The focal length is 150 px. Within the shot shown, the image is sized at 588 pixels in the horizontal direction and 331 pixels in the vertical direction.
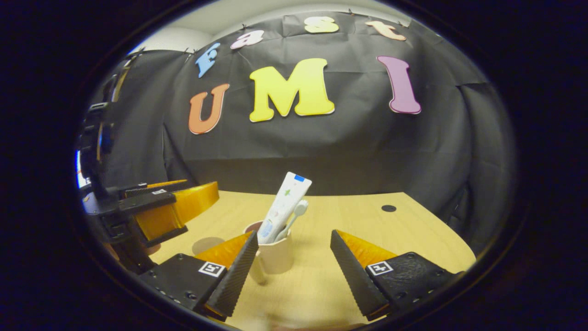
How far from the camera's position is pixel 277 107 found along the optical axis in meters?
0.54

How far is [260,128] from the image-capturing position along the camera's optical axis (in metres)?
0.57

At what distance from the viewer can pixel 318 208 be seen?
0.48 meters

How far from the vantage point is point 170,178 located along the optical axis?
744 millimetres

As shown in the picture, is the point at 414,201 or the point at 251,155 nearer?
the point at 414,201

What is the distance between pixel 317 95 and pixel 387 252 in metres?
0.56

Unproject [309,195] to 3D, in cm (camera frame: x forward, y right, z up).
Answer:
(60.1, 5.9, -12.2)

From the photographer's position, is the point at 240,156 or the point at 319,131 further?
the point at 240,156

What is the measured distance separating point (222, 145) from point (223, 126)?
102 millimetres

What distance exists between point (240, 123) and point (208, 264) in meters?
0.62

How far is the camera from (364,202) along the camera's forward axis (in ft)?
1.59

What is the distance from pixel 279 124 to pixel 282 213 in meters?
0.43

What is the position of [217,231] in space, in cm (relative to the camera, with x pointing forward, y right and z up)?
(34.0, -21.8, -19.9)

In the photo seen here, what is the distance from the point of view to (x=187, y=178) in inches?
28.37

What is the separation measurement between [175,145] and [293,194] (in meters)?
0.92

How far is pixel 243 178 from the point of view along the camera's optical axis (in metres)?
0.64

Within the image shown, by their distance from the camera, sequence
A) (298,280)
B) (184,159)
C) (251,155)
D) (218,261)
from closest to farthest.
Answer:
(218,261)
(298,280)
(251,155)
(184,159)

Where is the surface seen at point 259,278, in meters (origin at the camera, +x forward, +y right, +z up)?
(0.179, -0.060, -0.211)

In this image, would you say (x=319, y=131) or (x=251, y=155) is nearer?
(x=319, y=131)

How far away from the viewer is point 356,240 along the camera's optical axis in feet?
0.37

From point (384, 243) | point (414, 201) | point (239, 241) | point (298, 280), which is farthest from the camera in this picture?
point (414, 201)

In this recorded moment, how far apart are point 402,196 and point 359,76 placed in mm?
562

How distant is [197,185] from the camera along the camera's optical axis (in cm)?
71.5
